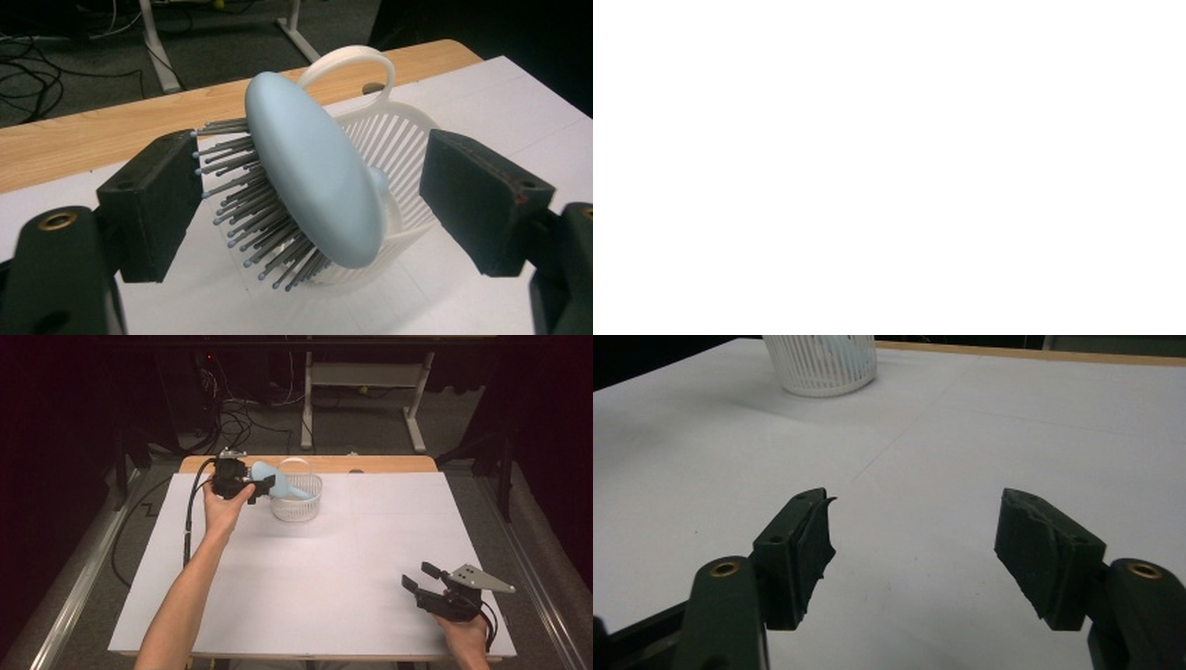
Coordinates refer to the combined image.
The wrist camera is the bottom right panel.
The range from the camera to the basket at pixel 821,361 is 12 inches.
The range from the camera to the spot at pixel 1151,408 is 10 inches.
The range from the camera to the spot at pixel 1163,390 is 11 inches.
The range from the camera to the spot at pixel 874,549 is 7 inches.
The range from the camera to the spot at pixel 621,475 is 11 inches.
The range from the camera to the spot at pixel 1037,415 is 11 inches.
